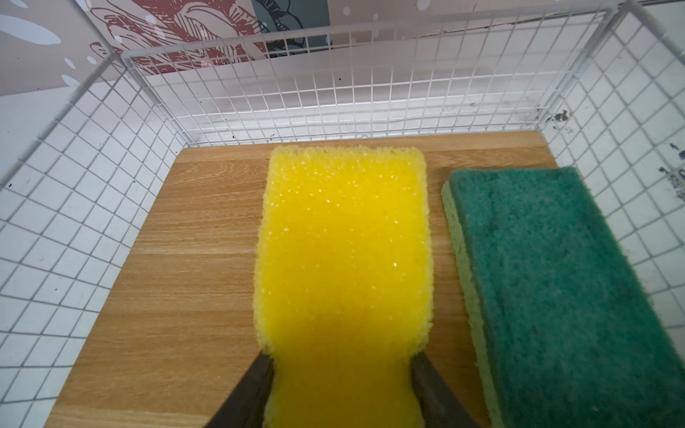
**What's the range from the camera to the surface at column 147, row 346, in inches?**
5.1 in

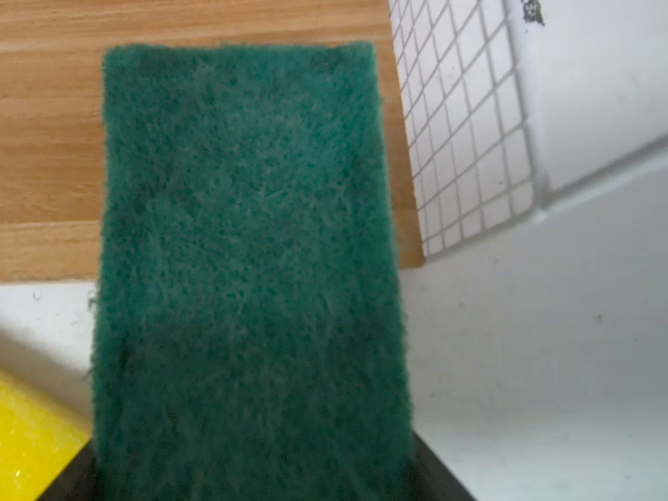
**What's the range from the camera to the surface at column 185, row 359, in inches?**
3.0 in

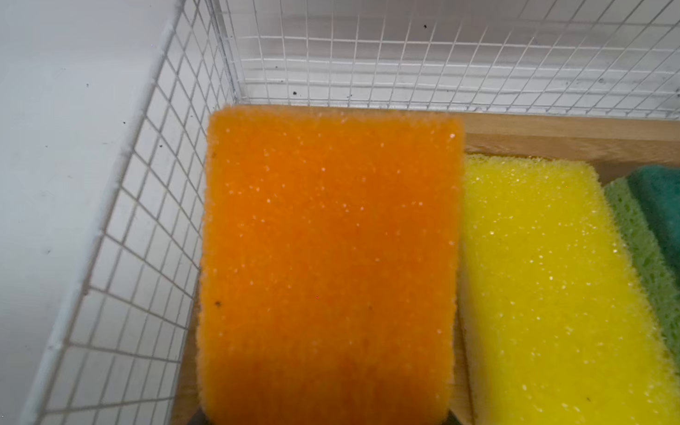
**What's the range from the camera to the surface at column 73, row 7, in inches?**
9.6 in

